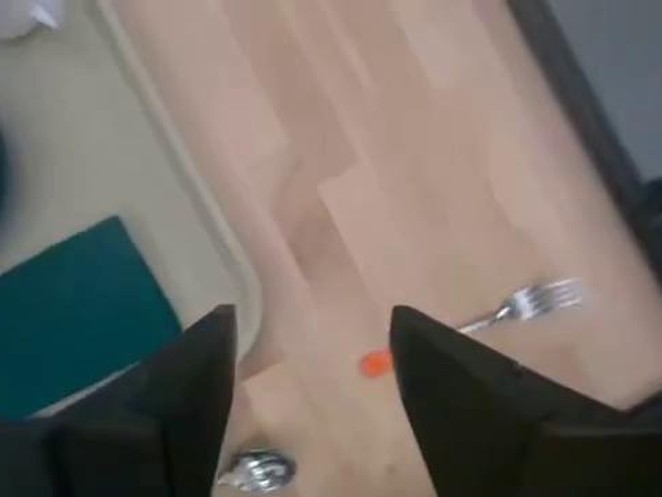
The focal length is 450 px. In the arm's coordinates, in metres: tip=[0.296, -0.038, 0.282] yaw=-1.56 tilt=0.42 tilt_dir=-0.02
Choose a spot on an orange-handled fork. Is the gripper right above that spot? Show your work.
Orange-handled fork: at (522, 304)
Going straight down, the gripper lands at: (281, 288)
Gap right in the image ≈ 0.222 m
Gap up in the image ≈ -0.016 m
Image right, in the arm's axes = (cos(yaw), sin(yaw)) = (cos(-1.56), sin(-1.56)) = (0.011, -1.000)
Image up, in the arm's axes = (-sin(yaw), cos(yaw)) = (1.000, 0.011)
Move = gap right * image right + gap up * image up = 0.222 * (0.011, -1.000) + (-0.016) * (1.000, 0.011) = (-0.014, -0.222) m
Target = tip + move = (0.296, -0.038) + (-0.014, -0.222) = (0.282, -0.260) m
Distance to move = sqrt((-0.014)^2 + (-0.222)^2) = 0.222 m
Lined up (within 0.02 m)? 0.222 >= 0.02, so no
